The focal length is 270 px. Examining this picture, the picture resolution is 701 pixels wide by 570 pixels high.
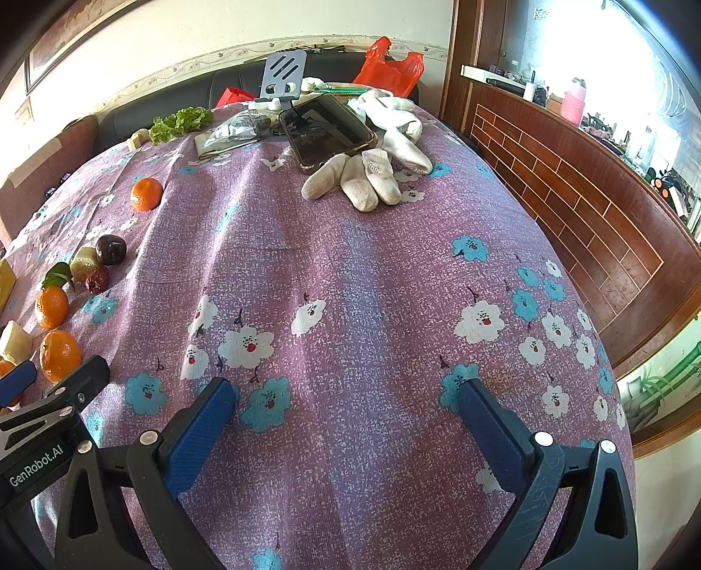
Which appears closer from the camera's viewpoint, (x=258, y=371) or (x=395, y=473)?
(x=395, y=473)

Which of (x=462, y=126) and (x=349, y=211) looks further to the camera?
(x=462, y=126)

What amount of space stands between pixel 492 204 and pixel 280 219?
164mm

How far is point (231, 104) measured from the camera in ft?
1.338

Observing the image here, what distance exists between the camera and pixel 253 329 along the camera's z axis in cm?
12.6

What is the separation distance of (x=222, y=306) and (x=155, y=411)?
65 millimetres

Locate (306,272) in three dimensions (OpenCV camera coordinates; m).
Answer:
(-0.022, -0.017, 0.150)

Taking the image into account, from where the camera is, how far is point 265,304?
0.445 feet

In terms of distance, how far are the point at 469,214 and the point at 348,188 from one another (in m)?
0.091

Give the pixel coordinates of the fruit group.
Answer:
(58, 355)

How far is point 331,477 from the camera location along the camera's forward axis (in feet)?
0.274

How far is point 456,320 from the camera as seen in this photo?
126mm

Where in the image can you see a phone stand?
(283, 74)

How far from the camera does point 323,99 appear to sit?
0.269m

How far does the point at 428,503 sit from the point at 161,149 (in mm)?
536

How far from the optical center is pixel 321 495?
3.10 inches

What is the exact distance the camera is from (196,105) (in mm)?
927

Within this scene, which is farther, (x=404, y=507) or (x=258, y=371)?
(x=258, y=371)

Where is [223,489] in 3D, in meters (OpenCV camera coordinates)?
(-0.049, 0.075, 0.080)
